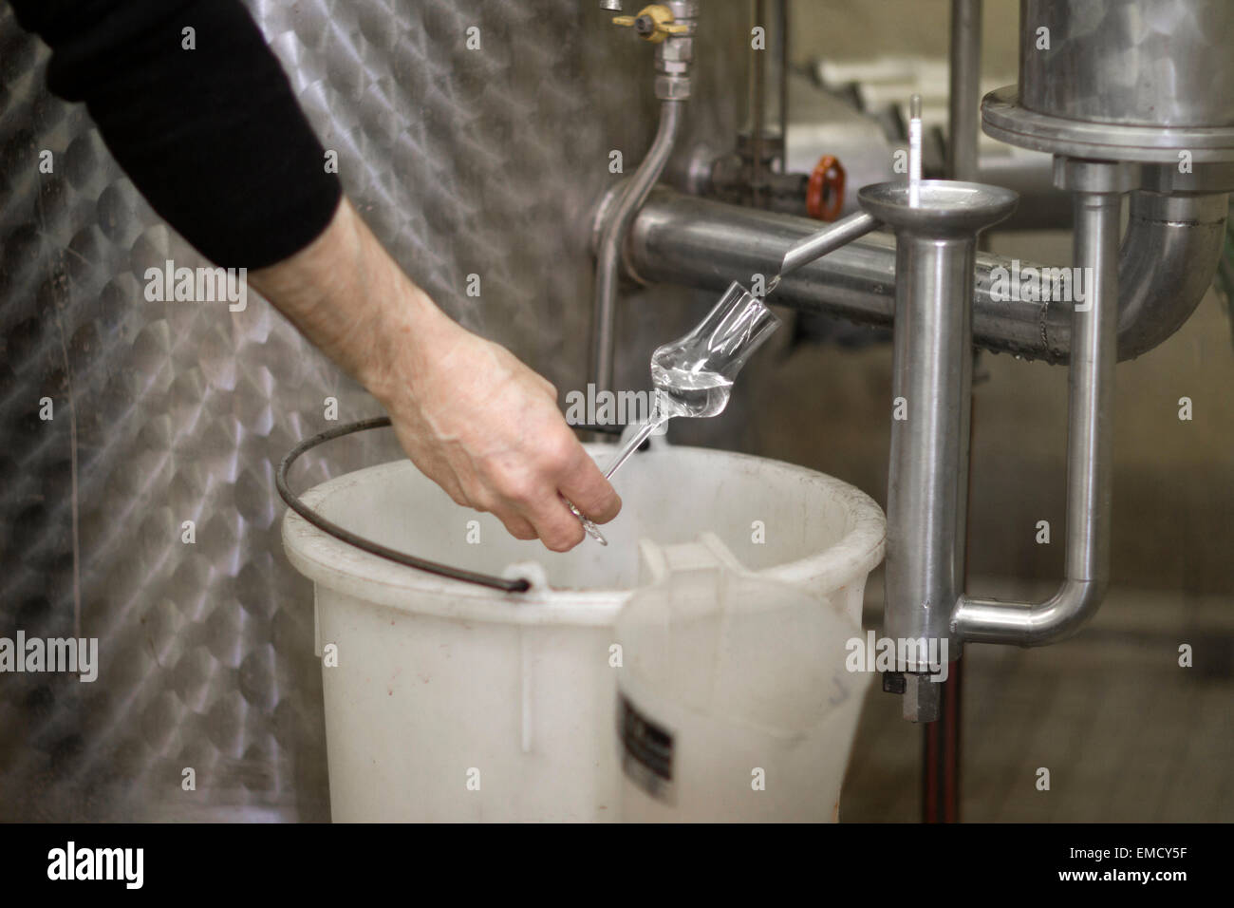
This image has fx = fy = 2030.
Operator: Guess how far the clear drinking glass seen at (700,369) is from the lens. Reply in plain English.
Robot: The distance between the lens and the clear drinking glass seen at (700,369) is 127.0 centimetres.
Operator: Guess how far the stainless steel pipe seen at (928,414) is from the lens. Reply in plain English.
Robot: The distance between the lens and the stainless steel pipe seen at (928,414) is 119.0 centimetres.
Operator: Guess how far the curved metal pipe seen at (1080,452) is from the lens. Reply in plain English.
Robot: The distance between the lens and the curved metal pipe seen at (1080,452) is 120.2 centimetres.
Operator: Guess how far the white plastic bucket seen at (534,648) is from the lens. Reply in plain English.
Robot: The distance between the lens and the white plastic bucket seen at (534,648) is 117.3 centimetres.
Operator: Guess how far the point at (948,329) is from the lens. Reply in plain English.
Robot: The distance between the lens and the point at (948,329) is 118.2 centimetres.
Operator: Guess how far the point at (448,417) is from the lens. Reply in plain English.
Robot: The distance between the lens and the point at (448,417) is 115.5 centimetres.
